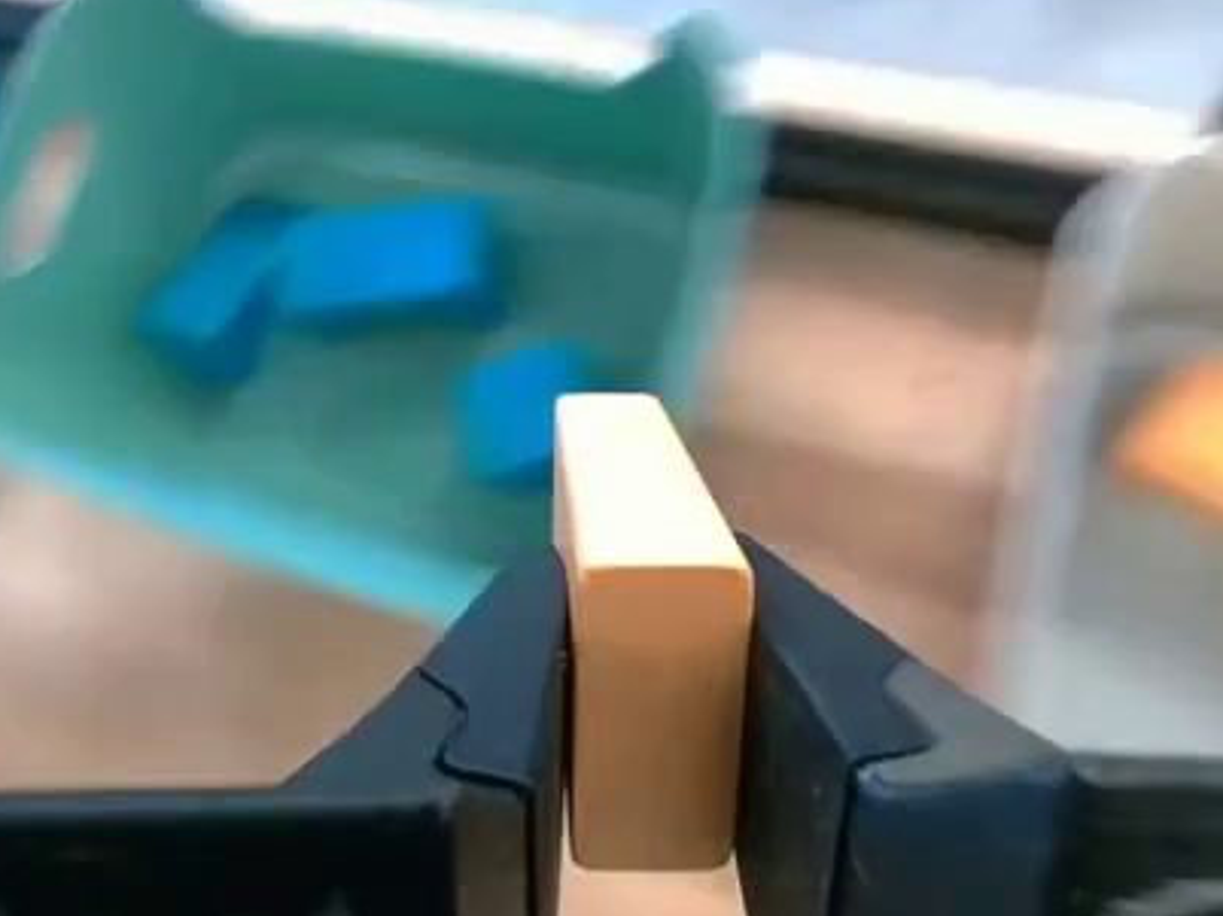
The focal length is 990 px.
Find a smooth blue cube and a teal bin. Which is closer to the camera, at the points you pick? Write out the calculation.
Smooth blue cube: at (512, 384), depth ≈ 26.7 cm
Teal bin: at (174, 111), depth ≈ 31.4 cm
Depths: 26.7 < 31.4
Answer: smooth blue cube
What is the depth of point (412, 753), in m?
0.062
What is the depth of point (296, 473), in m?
0.312
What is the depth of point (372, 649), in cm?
29.7
